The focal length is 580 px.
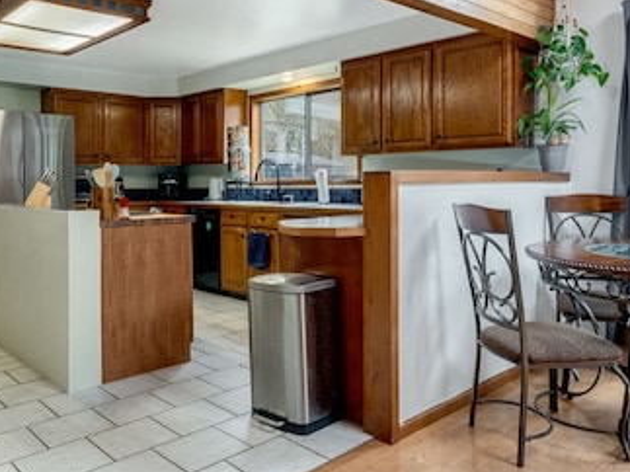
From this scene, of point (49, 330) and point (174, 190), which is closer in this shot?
point (49, 330)

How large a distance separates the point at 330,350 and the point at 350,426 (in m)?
0.35

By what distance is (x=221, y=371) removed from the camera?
346cm

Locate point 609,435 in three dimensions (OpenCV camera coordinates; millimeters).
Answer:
(1271, 857, 2626)

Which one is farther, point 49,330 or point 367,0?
point 367,0

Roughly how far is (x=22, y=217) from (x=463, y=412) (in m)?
2.75

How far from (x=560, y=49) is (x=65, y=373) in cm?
339

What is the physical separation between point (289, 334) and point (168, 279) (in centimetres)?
120

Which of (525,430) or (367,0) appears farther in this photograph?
(367,0)

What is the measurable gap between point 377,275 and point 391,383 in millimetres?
453

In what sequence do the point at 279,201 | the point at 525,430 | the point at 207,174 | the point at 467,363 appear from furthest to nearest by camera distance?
1. the point at 207,174
2. the point at 279,201
3. the point at 467,363
4. the point at 525,430

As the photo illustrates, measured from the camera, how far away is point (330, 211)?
469 centimetres

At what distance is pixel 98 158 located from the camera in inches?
243

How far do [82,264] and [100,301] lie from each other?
244 mm

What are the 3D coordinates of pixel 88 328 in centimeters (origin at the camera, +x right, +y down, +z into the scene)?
(-122, 49, 314)

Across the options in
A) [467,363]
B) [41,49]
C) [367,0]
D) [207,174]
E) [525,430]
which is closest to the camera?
[525,430]

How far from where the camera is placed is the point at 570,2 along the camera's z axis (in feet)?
12.1

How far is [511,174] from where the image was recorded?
321 cm

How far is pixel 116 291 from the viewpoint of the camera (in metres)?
3.26

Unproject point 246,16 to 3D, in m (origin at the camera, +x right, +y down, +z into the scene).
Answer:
(-0.52, -1.66, 4.27)

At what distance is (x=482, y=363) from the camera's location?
3.12 metres

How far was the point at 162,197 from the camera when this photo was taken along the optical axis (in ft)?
23.1

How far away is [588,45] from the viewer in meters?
3.66
